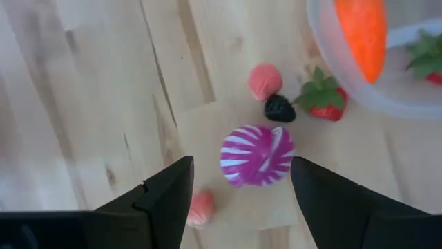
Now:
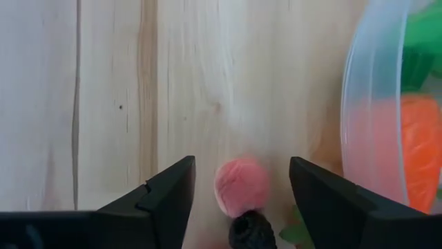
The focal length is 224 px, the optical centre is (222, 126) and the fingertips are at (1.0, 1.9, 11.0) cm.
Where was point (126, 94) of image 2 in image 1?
[182, 49]
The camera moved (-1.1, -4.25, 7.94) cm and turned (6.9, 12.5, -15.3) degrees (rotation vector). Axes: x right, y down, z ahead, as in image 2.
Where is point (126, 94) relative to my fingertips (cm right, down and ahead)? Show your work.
Same point in image 1: (182, 49)
Lens distortion: small
Corrected for the turn = (182, 49) rotated by (-6.9, -12.5, 15.3) degrees = (151, 60)
Parallax in y = 60 - 94 = -34 px
Pixels from centre = 60 - 126 = -66 px
Depth = (focal length * move down - pixels from centre * move ahead) / parallax = (224 * (-4.25) - (-66) * 7.94) / (-34) = (-952 - (-524.04)) / (-34) = -427.96 / (-34) = 12.6 cm
Right of the camera = (x - centre x) * depth / focal length = (126 - 222) * 12.6 / 224 = -5.4 cm
Down from the camera = (y - centre y) * depth / focal length = (94 - 126) * 12.6 / 224 = -1.8 cm
Offset = (right, down, depth) - fingertips = (-5.4, -1.8, 12.6) - (1.0, 1.9, 11.0) = (-6.4, -3.7, 1.6) cm
If I closed now, would that point be between the fingertips? no
